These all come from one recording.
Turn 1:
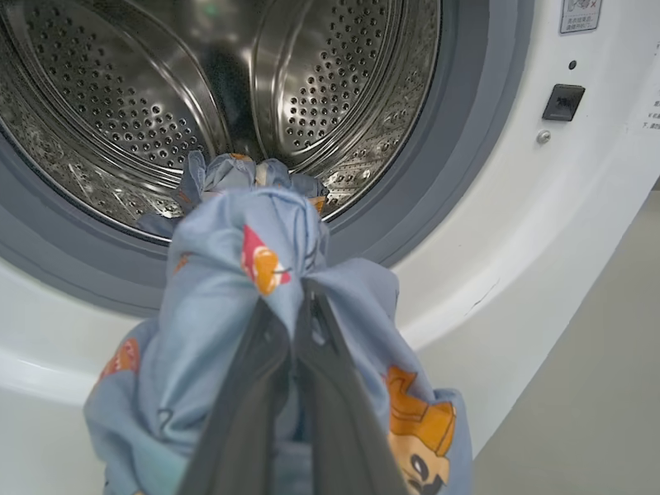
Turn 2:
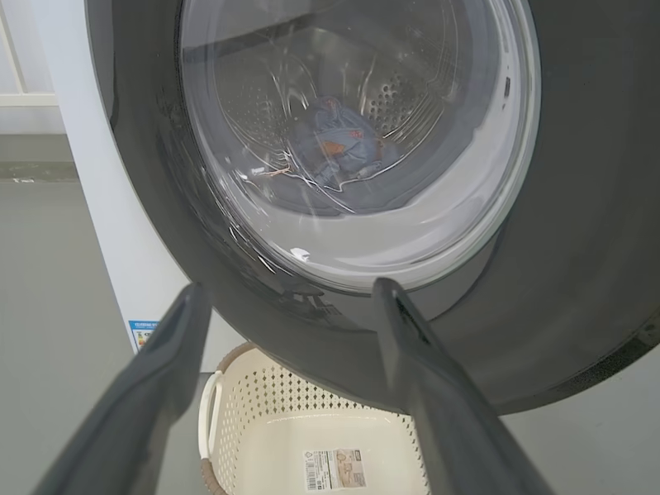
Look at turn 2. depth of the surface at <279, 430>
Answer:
The image puts the surface at <279, 430> at a depth of 22.3 in.
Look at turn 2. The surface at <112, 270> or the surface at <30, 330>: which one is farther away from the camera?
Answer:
Given the surface at <112, 270> and the surface at <30, 330>, the farther one from the lens is the surface at <30, 330>.
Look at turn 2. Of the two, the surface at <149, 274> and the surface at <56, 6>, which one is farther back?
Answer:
Looking at the surface at <149, 274> and the surface at <56, 6>, the one further back is the surface at <149, 274>.
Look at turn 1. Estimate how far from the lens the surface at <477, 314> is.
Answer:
Looking through the camera, the surface at <477, 314> is about 12.6 in away.
